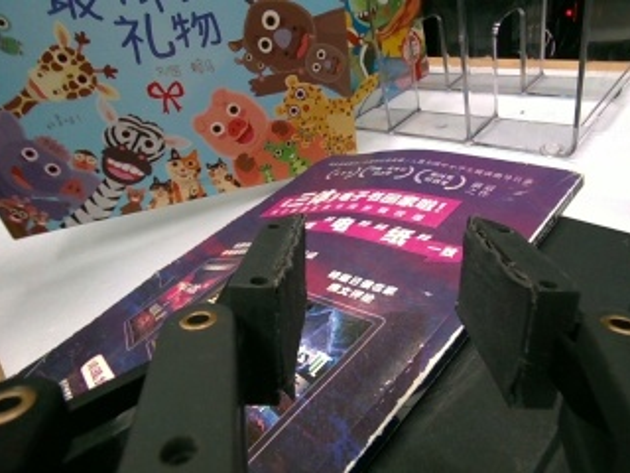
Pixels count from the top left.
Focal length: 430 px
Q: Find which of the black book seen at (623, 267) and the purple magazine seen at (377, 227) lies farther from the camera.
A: the purple magazine
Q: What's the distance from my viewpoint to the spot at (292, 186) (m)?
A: 0.293 metres
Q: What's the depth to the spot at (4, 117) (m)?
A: 0.311 metres
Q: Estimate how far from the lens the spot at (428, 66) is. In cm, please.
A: 48.0 centimetres
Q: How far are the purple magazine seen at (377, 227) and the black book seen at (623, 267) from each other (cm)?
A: 10.3 centimetres
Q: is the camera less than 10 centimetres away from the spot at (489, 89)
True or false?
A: false
